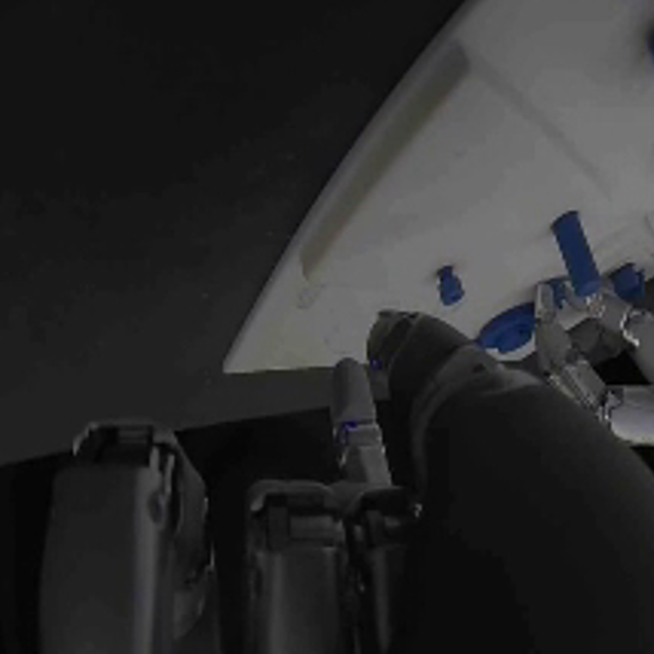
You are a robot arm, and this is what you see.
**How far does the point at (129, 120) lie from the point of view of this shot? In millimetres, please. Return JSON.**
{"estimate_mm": 129}

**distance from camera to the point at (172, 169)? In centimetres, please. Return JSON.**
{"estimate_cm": 15.0}

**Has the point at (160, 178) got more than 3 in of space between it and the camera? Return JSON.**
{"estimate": true}

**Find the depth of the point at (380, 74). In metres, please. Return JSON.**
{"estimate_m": 0.139}

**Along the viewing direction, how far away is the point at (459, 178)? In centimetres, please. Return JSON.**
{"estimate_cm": 15.9}

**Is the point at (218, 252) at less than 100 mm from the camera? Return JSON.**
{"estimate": false}

